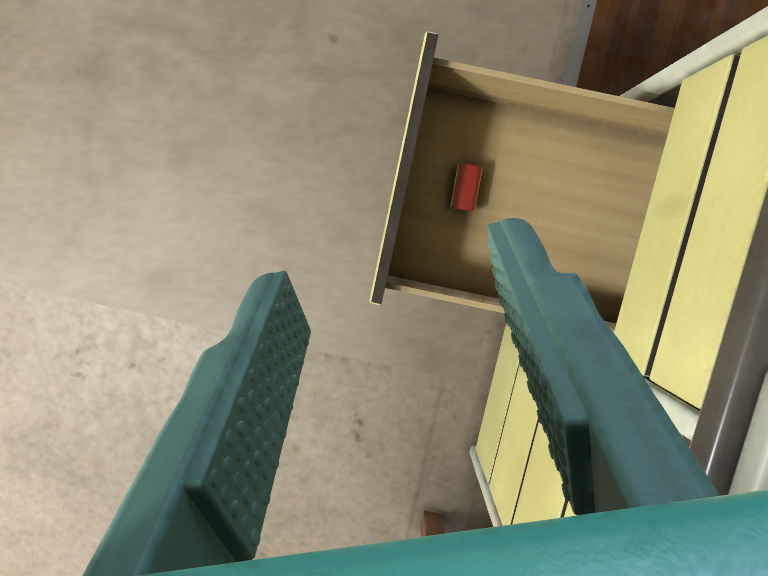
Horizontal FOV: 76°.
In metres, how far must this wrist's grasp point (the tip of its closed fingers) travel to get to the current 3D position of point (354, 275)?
0.935

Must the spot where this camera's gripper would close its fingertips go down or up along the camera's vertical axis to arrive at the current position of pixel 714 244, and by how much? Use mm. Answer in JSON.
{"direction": "up", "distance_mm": 30}

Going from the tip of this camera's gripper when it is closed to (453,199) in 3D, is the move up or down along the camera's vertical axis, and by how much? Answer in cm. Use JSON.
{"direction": "up", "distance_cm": 11.1}

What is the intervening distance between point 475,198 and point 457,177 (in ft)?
0.120

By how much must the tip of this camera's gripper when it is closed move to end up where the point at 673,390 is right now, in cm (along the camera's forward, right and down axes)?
(28.5, 25.0, 9.6)

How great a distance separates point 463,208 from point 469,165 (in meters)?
0.056

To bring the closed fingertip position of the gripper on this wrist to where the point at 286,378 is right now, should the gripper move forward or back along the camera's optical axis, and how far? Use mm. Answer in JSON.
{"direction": "back", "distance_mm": 27}

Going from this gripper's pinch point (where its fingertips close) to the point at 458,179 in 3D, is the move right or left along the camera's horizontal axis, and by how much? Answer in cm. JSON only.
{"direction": "right", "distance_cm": 9.5}

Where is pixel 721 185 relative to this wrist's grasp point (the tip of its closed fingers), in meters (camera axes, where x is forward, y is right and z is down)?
(0.279, 0.288, -0.082)

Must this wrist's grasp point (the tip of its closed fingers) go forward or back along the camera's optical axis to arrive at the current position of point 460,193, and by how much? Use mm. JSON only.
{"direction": "forward", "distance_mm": 503}

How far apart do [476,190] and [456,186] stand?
27mm

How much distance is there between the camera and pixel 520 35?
101.2 cm

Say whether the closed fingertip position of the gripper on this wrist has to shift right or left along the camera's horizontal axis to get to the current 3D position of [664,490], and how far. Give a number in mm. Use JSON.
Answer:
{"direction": "right", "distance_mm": 29}

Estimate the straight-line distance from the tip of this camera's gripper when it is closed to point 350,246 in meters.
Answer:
0.932

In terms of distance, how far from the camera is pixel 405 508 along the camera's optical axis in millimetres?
1137

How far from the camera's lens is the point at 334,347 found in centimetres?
109.8

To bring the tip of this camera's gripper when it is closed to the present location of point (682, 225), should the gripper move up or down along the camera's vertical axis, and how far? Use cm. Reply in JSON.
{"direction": "up", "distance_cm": 5.3}

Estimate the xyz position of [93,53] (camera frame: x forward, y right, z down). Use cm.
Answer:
(103.9, -61.0, -49.3)

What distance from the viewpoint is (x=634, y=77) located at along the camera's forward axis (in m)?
1.015

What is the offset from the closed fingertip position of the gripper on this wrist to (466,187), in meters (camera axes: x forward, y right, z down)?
(0.500, 0.105, -0.125)
